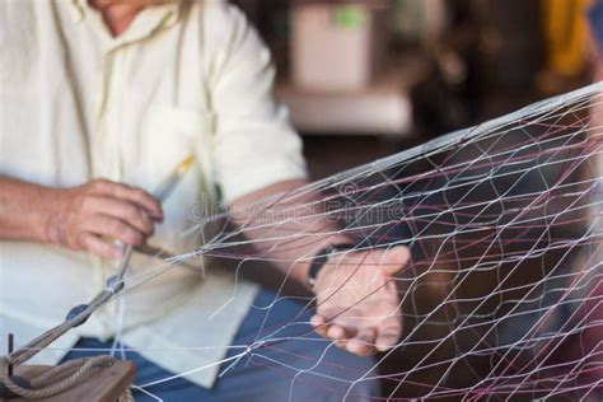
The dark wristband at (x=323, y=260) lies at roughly 188 centimetres from the camera.
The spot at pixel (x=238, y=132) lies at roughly 210 centimetres from the camera.
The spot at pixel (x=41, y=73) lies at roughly 195 centimetres from the camera.
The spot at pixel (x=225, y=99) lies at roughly 210 centimetres from the camera.
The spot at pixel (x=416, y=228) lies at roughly 182 centimetres from the camera.
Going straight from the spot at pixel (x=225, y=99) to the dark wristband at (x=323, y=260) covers 35 centimetres.
